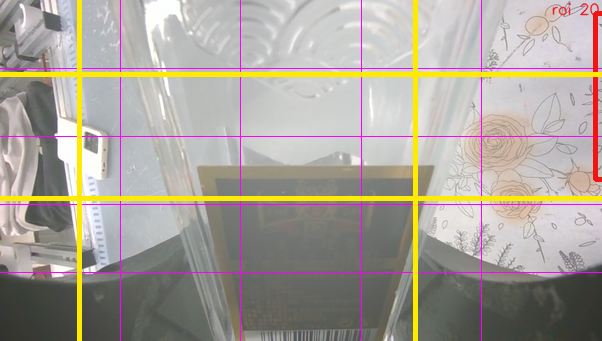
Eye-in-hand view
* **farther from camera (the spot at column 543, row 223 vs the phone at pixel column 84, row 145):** phone at pixel column 84, row 145
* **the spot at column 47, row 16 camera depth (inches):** 21
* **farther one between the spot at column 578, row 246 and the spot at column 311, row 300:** spot at column 578, row 246
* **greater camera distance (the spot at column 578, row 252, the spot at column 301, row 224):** spot at column 578, row 252
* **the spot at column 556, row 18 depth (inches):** 8
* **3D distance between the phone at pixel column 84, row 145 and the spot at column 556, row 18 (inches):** 25
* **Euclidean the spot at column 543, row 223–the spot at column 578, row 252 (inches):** 1
